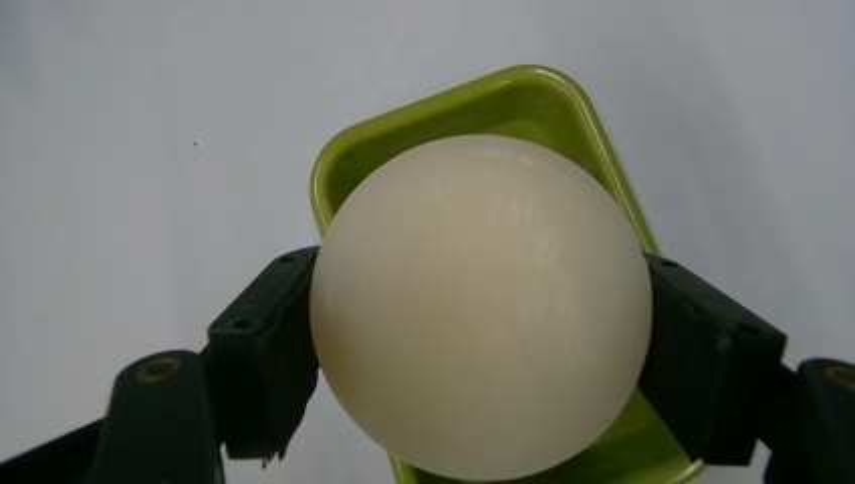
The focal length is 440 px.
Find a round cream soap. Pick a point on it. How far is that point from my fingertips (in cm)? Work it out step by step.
Where the fingertips would meet: pixel (461, 275), depth ≈ 11.2 cm
Round cream soap: pixel (482, 305), depth ≈ 6.6 cm
Forward = object depth − fingertip depth = 6.6 − 11.2 = -4.6 cm
Right of the fingertips ≈ 0.0 cm
Down from the fingertips ≈ 0.1 cm
Distance = √(forward² + right² + down²) = √((-4.6)² + 0.0² + 0.1²) = 4.6 cm
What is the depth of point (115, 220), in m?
0.182
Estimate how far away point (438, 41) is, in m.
0.180
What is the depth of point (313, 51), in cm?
18.5
